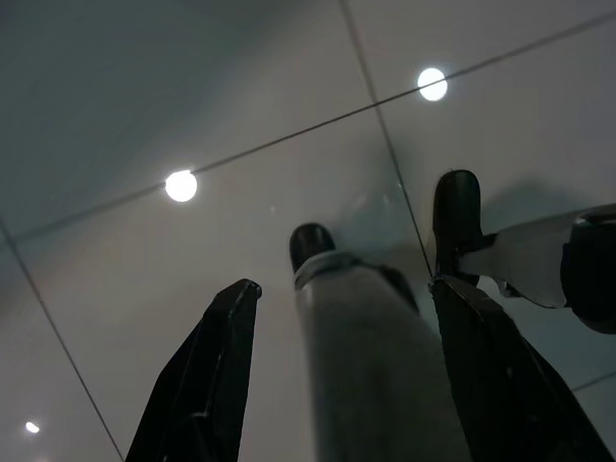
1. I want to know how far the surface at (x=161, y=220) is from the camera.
Around 0.602 m
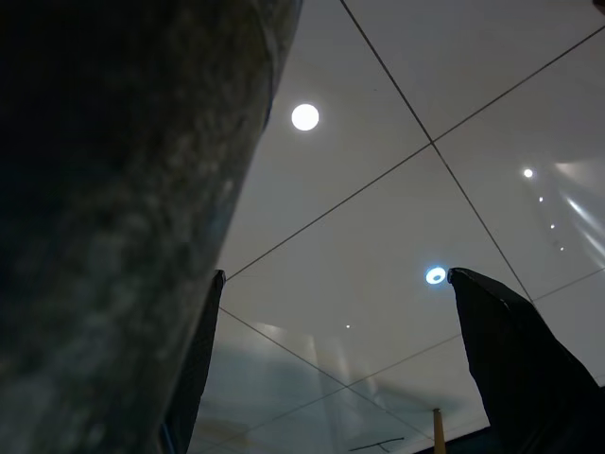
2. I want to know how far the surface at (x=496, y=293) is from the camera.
Around 0.086 m
